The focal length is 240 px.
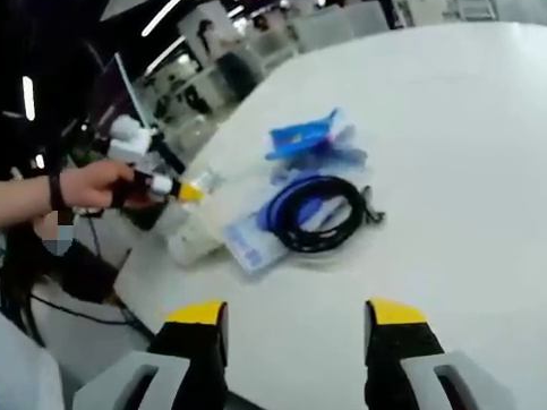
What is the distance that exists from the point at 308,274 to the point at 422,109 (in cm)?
32.7

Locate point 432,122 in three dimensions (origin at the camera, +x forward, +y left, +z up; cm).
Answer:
(29.6, -24.2, 12.5)

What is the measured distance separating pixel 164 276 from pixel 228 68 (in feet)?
11.690

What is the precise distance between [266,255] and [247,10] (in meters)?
3.884

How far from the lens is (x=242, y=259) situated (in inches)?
11.12

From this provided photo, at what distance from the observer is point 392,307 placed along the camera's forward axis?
89 mm

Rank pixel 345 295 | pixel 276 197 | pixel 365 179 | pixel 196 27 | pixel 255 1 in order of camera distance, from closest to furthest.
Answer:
pixel 345 295 < pixel 365 179 < pixel 276 197 < pixel 255 1 < pixel 196 27

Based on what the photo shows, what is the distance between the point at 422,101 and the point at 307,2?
338.8 centimetres

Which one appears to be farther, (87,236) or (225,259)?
(87,236)

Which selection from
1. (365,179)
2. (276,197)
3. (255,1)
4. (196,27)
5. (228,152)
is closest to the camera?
(365,179)

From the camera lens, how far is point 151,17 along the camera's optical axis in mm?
3012

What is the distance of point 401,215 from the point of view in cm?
23.4

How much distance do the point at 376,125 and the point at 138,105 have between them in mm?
544

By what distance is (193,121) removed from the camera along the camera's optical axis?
1.808 metres

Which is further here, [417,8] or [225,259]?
[417,8]

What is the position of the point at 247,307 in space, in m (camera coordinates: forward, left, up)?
(0.258, 0.031, -0.118)

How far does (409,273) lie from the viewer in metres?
0.191

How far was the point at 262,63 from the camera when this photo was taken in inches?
103.27

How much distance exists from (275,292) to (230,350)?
0.281ft

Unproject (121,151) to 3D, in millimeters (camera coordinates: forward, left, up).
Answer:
(320, 242, 82)

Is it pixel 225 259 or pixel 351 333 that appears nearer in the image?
pixel 351 333

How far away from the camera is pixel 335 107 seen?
46.7 centimetres

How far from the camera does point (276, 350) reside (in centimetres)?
20.6
